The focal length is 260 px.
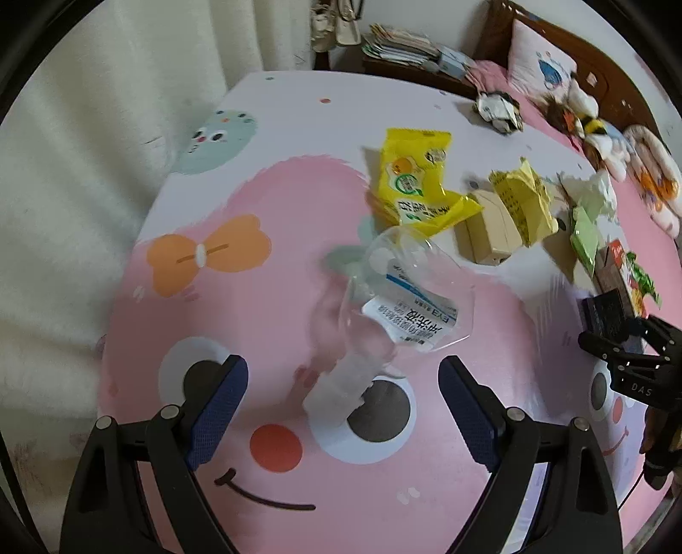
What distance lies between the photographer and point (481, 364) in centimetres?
16.1

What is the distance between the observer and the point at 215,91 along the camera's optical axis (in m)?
0.249

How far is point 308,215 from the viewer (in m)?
0.194

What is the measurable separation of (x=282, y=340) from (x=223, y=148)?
0.666ft

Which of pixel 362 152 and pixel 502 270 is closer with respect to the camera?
pixel 502 270

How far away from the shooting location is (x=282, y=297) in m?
0.171

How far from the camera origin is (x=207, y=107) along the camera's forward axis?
0.250 metres

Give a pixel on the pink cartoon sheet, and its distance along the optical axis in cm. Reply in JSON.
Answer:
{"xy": [239, 323], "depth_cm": 16.4}

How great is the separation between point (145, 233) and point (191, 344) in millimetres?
117

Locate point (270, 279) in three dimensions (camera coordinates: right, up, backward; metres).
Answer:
(-0.047, 0.006, -0.175)

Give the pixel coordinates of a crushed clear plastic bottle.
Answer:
(383, 306)

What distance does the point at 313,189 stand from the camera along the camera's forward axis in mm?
203

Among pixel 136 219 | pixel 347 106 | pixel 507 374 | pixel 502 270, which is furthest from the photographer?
pixel 347 106

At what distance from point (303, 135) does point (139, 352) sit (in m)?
0.244

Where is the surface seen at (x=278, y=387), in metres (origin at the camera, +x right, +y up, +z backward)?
(-0.038, -0.061, -0.151)

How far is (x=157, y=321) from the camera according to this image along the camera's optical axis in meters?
0.161

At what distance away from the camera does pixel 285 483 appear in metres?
0.129

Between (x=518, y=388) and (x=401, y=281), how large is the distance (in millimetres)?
132

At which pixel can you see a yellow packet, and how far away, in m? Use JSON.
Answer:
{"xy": [417, 183], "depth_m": 0.188}
